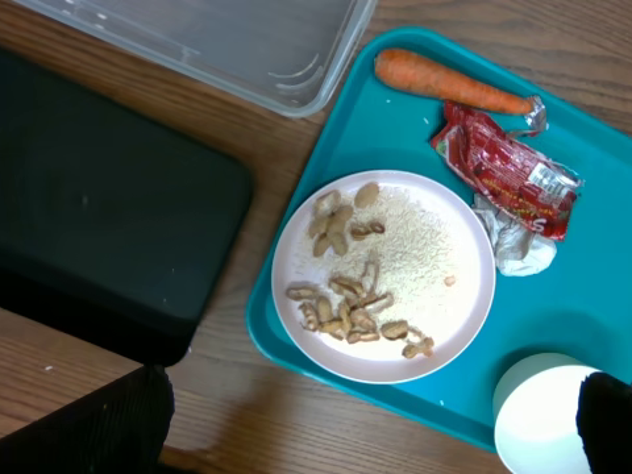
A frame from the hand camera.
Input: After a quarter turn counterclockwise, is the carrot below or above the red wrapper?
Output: below
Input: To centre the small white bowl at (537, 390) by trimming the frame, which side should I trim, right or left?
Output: left
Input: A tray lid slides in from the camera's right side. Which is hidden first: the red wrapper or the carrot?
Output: the red wrapper
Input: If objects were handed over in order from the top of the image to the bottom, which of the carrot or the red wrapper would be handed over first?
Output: the carrot
